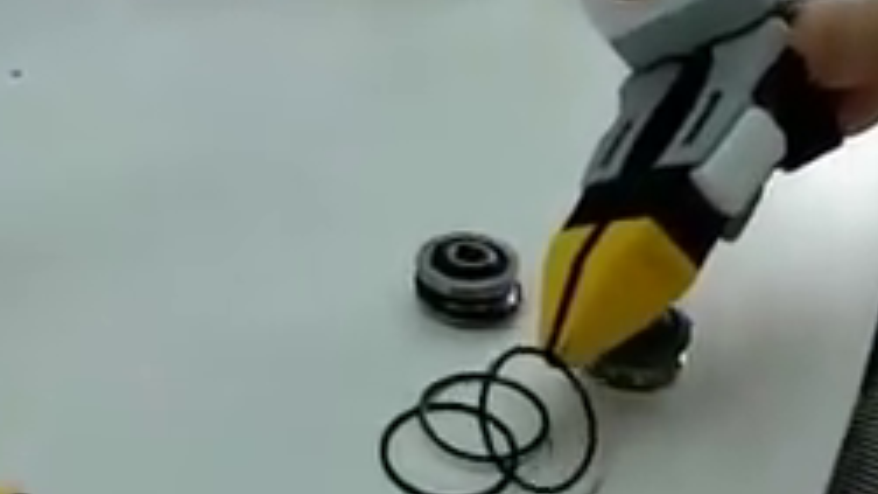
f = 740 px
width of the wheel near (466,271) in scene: 41 mm.
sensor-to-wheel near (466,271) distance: 289 mm.
